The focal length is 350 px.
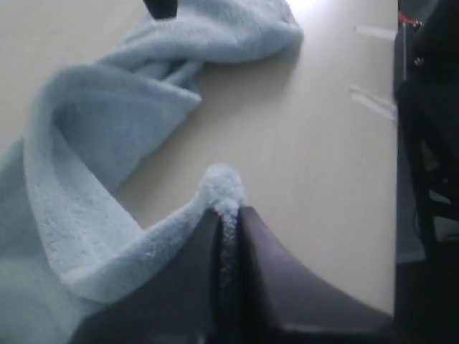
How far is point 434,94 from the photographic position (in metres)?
0.41

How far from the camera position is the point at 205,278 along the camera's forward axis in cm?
7.3

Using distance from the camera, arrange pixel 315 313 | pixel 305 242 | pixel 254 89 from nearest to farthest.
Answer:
pixel 315 313
pixel 305 242
pixel 254 89

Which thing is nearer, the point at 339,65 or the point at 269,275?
the point at 269,275

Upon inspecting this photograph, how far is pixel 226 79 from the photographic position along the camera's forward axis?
16.17 inches

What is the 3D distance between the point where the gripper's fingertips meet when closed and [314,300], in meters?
0.06

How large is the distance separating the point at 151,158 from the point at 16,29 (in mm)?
244

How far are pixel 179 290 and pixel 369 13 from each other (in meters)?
0.54

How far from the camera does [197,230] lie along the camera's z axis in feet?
0.32

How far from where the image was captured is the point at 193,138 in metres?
0.36

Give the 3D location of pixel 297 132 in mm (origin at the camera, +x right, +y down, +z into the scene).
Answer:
(73, -25, 374)

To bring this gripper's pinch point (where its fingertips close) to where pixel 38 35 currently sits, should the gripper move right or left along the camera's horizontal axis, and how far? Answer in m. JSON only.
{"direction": "left", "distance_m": 0.222}

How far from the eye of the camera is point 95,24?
1.430 feet

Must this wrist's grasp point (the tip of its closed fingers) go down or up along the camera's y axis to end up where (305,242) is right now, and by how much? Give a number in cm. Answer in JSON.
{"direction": "down", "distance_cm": 4.2}

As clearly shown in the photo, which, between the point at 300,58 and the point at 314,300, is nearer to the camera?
the point at 314,300

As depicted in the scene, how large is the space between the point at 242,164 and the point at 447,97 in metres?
0.25

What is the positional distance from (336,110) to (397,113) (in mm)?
70

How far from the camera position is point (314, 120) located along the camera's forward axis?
0.39 metres

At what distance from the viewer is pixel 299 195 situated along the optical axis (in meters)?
0.33

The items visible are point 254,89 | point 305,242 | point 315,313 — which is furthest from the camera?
point 254,89

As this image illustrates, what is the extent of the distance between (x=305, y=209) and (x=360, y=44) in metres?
0.26

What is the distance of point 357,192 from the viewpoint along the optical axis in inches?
13.35

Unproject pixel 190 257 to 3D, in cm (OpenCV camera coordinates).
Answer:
(-0.9, 2.4, 8.3)

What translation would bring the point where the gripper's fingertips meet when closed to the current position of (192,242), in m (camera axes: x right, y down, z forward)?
(-0.011, -0.010, -0.029)

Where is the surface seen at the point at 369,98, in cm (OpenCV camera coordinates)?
(16.4, -6.7, 41.2)

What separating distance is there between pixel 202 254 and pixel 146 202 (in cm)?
24.2

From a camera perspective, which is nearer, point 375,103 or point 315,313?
point 315,313
